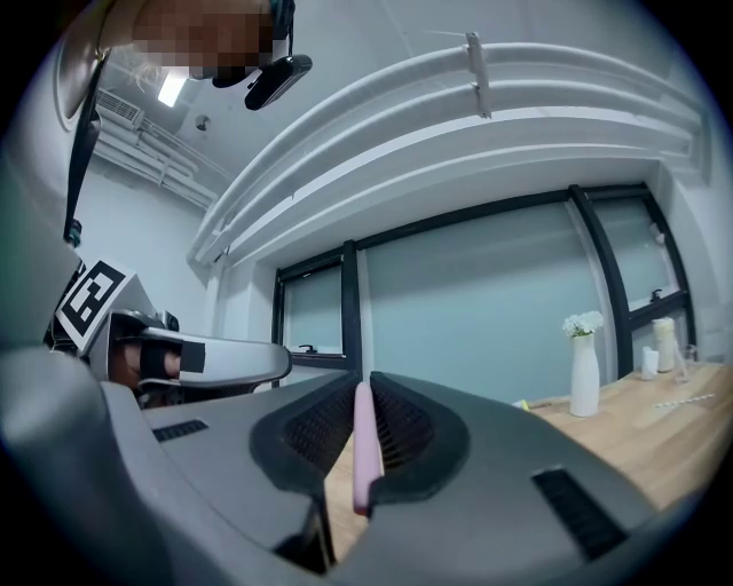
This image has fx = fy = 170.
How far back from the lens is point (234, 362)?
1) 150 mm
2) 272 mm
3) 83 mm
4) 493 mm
3) 83 mm
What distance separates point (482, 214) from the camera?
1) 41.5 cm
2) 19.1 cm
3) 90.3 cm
3) 90.3 cm
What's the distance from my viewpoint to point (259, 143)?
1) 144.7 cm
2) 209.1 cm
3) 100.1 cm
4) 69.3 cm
1) 144.7 cm
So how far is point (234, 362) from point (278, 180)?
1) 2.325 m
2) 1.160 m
2) 1.160 m
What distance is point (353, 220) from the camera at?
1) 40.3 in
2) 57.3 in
1) 40.3 in
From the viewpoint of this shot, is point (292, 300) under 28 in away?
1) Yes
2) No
2) No
